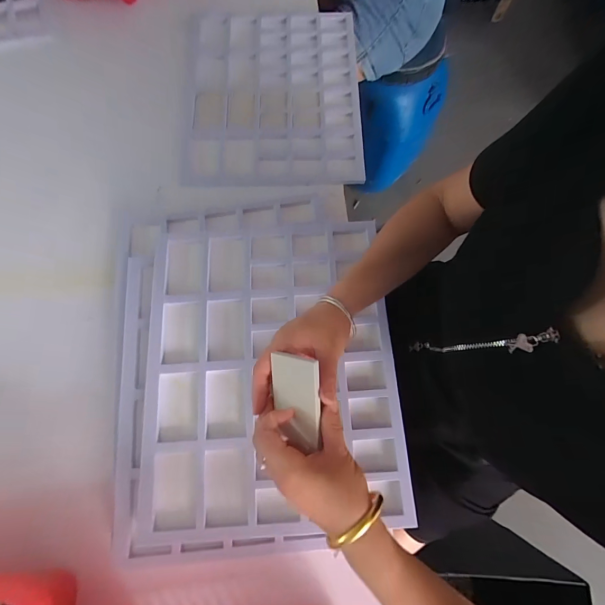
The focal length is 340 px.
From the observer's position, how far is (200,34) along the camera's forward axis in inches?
29.42

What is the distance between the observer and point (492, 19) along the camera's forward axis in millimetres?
1539

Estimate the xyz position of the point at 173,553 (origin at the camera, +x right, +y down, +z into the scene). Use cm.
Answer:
(-16.3, 31.8, 42.6)

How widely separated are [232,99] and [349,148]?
9.49 inches

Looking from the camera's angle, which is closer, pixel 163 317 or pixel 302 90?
pixel 163 317

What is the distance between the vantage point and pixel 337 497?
28.2 cm

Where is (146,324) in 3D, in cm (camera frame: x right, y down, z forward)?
(-23.2, 3.3, 50.2)

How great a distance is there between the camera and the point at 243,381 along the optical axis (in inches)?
18.65

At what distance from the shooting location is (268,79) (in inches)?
26.69

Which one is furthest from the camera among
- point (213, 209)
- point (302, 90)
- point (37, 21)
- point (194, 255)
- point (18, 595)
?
point (37, 21)

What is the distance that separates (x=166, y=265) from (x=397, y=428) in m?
0.41

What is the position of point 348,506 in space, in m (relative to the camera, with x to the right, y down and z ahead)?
(0.038, 0.169, 0.280)

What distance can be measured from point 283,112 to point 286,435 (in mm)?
589

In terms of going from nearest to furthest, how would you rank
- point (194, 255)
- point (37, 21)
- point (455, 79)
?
point (194, 255)
point (37, 21)
point (455, 79)

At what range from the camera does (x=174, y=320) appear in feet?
1.64

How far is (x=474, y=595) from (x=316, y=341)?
25.68 inches

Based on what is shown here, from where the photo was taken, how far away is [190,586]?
460mm

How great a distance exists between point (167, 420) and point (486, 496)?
0.49 m

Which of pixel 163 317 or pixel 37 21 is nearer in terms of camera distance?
pixel 163 317

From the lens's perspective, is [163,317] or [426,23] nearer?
[163,317]

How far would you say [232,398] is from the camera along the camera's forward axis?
47.0 centimetres

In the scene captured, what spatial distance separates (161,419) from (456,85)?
73.78 inches

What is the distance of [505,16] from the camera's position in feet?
5.06
